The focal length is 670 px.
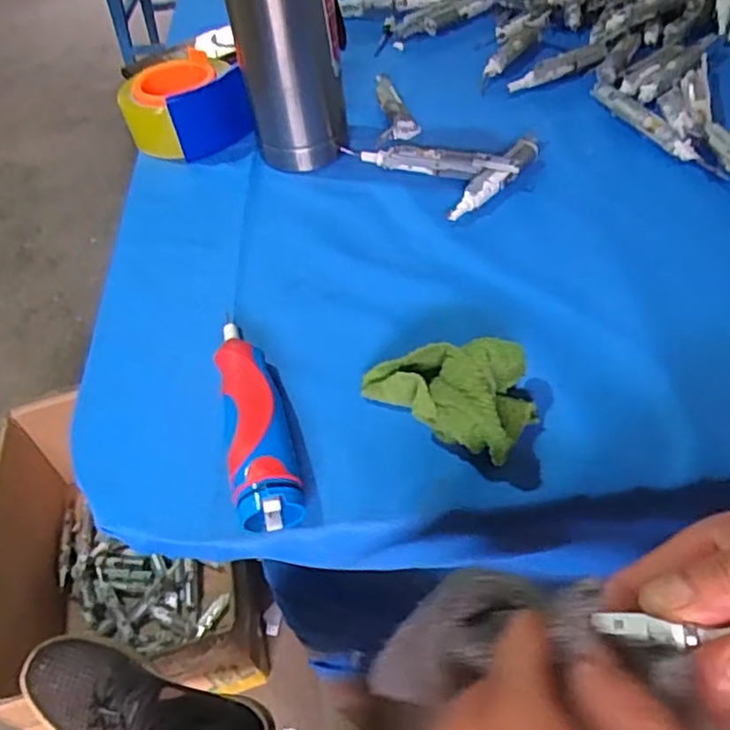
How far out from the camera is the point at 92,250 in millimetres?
1562

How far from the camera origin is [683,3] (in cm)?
64.2

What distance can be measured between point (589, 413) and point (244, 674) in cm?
65.3

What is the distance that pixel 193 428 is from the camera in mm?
424

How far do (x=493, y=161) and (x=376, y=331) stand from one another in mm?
180

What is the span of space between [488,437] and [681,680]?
5.83 inches

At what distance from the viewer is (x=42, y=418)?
0.987 meters

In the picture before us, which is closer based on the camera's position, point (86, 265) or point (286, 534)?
point (286, 534)

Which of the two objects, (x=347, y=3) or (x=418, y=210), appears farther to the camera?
(x=347, y=3)

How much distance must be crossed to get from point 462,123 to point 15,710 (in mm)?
761

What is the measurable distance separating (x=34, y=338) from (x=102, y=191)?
500 mm

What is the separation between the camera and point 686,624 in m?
0.238

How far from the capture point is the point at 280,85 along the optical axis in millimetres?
511

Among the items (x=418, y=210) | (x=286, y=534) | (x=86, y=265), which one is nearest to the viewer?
(x=286, y=534)

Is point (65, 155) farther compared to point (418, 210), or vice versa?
point (65, 155)

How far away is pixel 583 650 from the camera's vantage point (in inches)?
8.49

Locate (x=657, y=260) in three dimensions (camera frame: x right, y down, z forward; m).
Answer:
(0.202, -0.072, 0.458)

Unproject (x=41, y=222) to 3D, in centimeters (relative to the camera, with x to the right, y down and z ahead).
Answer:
(-78.0, -34.4, 160.4)

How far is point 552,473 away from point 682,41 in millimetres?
490

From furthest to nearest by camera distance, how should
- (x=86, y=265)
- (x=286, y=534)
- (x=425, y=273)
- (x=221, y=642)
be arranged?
(x=86, y=265)
(x=221, y=642)
(x=425, y=273)
(x=286, y=534)

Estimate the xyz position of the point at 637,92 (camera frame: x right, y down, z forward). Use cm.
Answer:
(23.6, -23.6, 57.6)

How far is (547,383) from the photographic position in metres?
0.392

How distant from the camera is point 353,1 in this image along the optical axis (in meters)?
0.753
